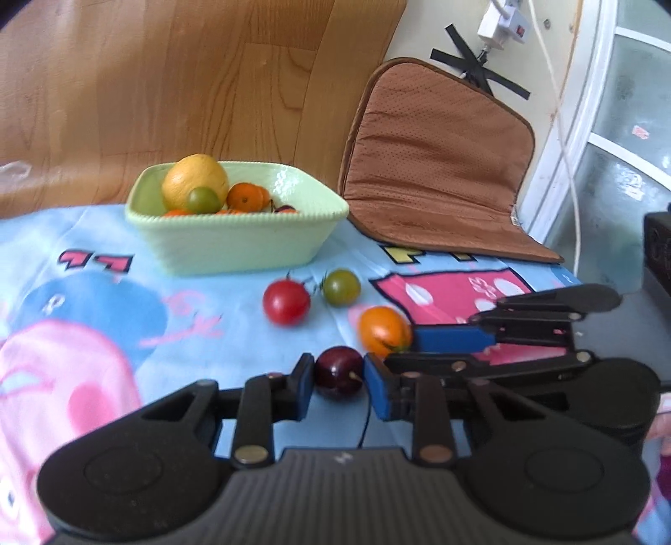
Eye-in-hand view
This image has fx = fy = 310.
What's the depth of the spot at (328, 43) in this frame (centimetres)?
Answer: 28.7
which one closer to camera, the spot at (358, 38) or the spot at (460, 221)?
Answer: spot at (358, 38)
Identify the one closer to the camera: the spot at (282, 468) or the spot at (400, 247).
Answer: spot at (282, 468)
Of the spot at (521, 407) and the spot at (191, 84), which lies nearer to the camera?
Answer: spot at (521, 407)
